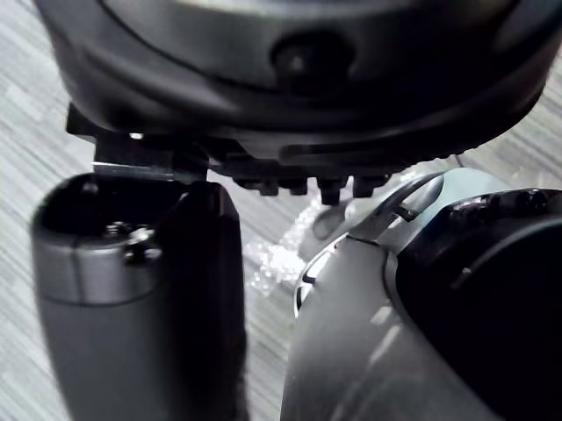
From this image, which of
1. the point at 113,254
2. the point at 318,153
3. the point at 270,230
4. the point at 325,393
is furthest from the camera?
the point at 270,230

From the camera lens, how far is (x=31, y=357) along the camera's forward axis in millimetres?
766

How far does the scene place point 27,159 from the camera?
2.272ft

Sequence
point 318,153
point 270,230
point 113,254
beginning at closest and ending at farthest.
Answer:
point 113,254 < point 318,153 < point 270,230

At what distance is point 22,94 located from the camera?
69.1 centimetres

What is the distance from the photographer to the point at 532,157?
0.572m

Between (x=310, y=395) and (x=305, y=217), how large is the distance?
0.525m

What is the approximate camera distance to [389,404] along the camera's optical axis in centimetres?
7.8

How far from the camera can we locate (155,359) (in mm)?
54

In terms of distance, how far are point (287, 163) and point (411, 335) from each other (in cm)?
7.4

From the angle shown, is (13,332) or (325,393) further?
(13,332)

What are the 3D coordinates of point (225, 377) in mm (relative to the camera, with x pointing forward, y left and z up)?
(66, 15, -41)

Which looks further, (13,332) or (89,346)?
(13,332)

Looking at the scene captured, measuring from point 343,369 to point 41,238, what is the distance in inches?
3.71

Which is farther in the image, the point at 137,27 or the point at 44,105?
the point at 44,105

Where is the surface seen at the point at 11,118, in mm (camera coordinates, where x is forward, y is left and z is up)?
(693, 733, 257)

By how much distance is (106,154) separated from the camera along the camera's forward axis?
61 mm

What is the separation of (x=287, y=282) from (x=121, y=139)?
588 mm

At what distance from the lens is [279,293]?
2.041 ft

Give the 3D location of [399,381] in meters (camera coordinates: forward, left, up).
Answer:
(0.082, -0.035, -0.052)

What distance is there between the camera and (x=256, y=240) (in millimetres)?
628

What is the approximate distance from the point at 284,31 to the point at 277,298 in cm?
62.4
